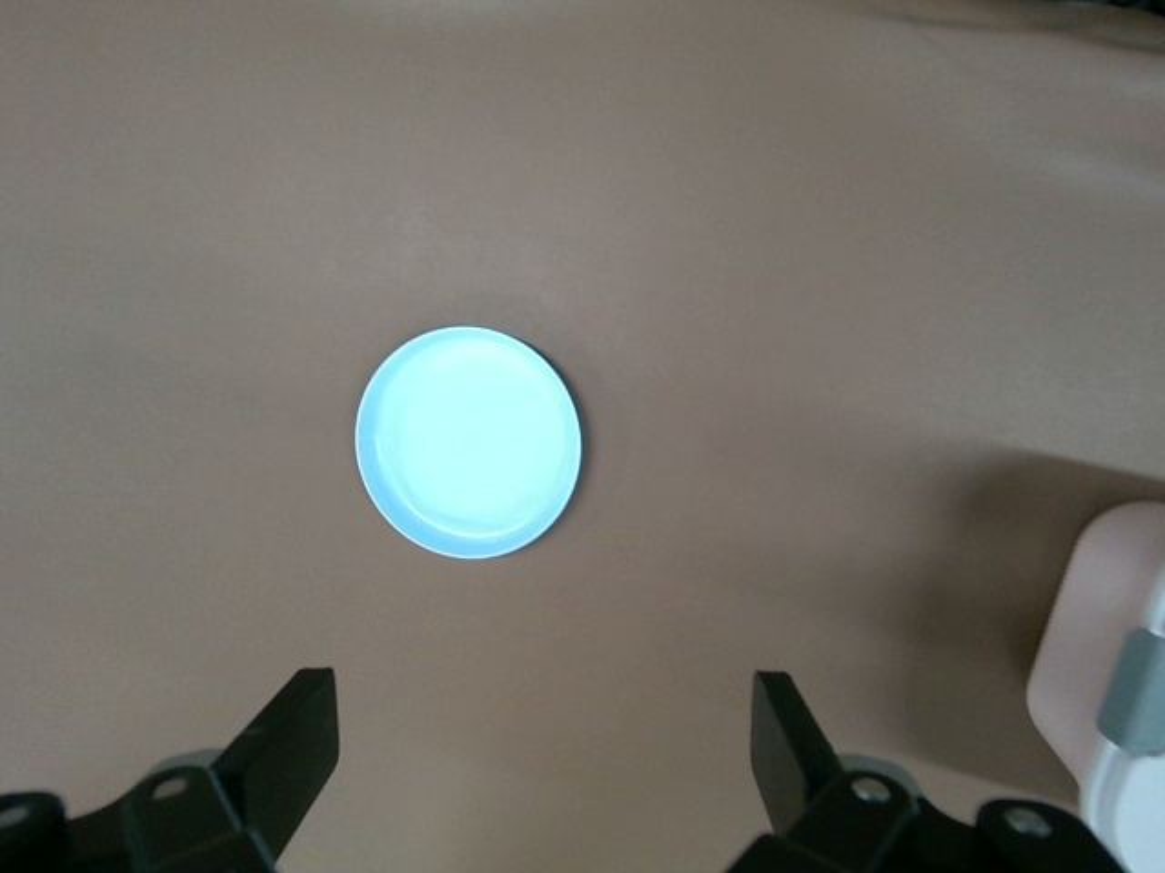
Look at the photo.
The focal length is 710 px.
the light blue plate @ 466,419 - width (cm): 18.4
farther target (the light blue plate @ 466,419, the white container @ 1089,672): light blue plate
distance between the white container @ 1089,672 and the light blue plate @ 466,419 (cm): 46.5
